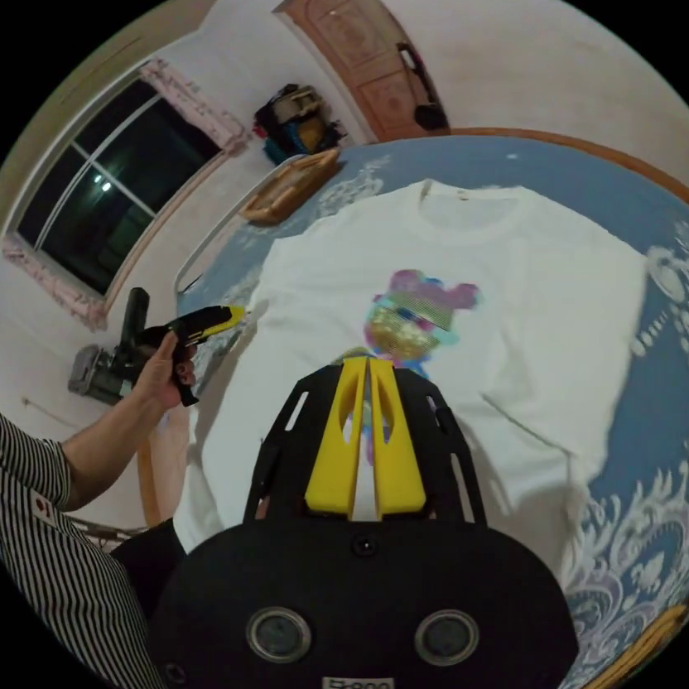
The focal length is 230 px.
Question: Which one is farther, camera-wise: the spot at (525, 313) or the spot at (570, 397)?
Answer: The spot at (525, 313)

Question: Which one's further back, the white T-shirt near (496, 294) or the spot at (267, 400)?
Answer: The spot at (267, 400)

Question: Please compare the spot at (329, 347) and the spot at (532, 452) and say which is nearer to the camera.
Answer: The spot at (532, 452)

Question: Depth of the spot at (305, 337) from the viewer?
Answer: 38.0 cm

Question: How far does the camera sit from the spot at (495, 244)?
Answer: 27.4 cm

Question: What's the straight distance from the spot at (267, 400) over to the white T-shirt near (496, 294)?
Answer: 36.4 cm

